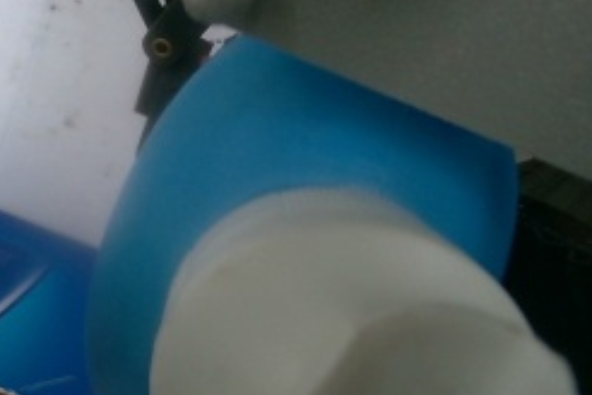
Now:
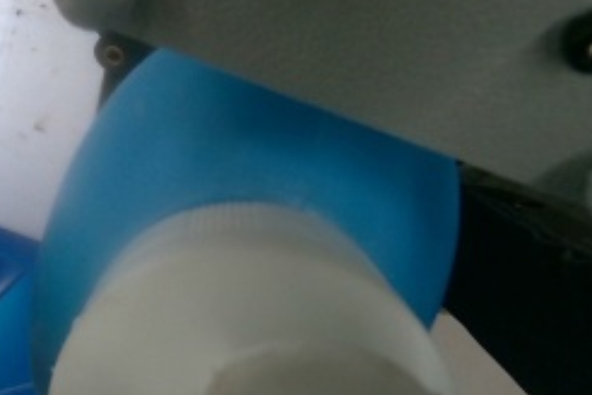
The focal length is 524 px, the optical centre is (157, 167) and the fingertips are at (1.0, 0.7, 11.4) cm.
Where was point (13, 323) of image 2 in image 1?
[44, 317]
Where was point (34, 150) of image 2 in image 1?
[64, 145]
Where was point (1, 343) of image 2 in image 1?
[33, 336]
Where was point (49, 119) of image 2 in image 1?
[80, 114]
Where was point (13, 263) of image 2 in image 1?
[40, 257]
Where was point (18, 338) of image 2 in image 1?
[49, 332]
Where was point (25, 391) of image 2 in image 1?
[63, 384]
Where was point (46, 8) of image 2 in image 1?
[82, 3]
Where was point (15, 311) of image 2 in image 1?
[47, 304]
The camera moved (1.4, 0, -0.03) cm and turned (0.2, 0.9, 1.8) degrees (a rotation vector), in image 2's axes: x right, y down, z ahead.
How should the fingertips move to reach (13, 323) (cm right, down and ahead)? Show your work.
In image 1: (44, 317)
Lens distortion: small
Without the rotation = (44, 317) rotated by (-0.2, -0.9, -1.8) degrees = (40, 323)
Disparity in x = 40 - 13 = 27 px
Pixels from centre = 40 - 157 = -117 px
Depth = (focal length × move right - pixels from centre × move ahead) / disparity = (524 × 1.4 - (-117) × (-0.03)) / 27 = (733.6 - 3.51) / 27 = 730.09 / 27 = 27.0 cm
Right of the camera = (x - centre x) × depth / focal length = (13 - 157) × 27.0 / 524 = -7.4 cm
Down from the camera = (y - centre y) × depth / focal length = (323 - 167) × 27.0 / 524 = 8.0 cm
Offset = (right, down, depth) - fingertips = (-7.4, 8.0, 27.0) - (1.0, 0.7, 11.4) = (-8.4, 7.3, 15.6) cm
Is that point where the fingertips would close? no
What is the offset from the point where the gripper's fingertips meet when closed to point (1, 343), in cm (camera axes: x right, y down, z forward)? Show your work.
In image 1: (33, 336)
Lens distortion: small
Without the rotation = (33, 336) rotated by (-0.2, -0.9, -1.8) degrees = (30, 343)
Disparity in x = 30 - 1 = 29 px
Pixels from centre = 30 - 157 = -127 px
Depth = (focal length × move right - pixels from centre × move ahead) / disparity = (524 × 1.4 - (-127) × (-0.03)) / 29 = (733.6 - 3.81) / 29 = 729.79 / 29 = 25.2 cm
Right of the camera = (x - centre x) × depth / focal length = (1 - 157) × 25.2 / 524 = -7.5 cm
Down from the camera = (y - centre y) × depth / focal length = (343 - 167) × 25.2 / 524 = 8.5 cm
Offset = (right, down, depth) - fingertips = (-7.5, 8.5, 25.2) - (1.0, 0.7, 11.4) = (-8.5, 7.8, 13.8) cm
Is that point where the fingertips would close? no
